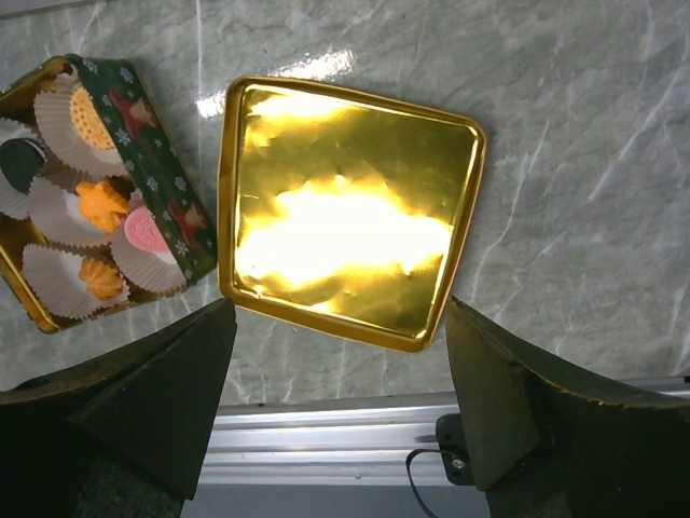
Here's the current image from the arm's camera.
Which of point (610, 295) or point (592, 95) is the shorter distance from the camera?
point (592, 95)
Give an estimate of the distance between point (265, 104) and point (592, 95). Measure in centimetres.
20.5 cm
Quick one: depth of point (265, 104), in centimetres?
29.0 cm
So how far away from us is point (342, 148) in this picture, in centimetres?
28.9 cm
Tell me whether point (275, 309) is closer to the camera than point (548, 425). (yes/no)
no
